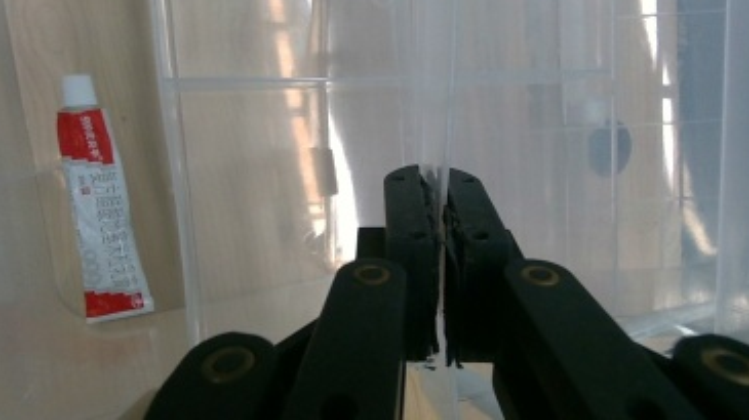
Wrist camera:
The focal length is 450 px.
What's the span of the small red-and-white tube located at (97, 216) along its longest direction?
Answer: Lengthwise, the small red-and-white tube located at (97, 216) comes in at around 0.132 meters.
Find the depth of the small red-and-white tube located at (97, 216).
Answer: From the viewpoint of this photo, the small red-and-white tube located at (97, 216) is 0.227 meters away.
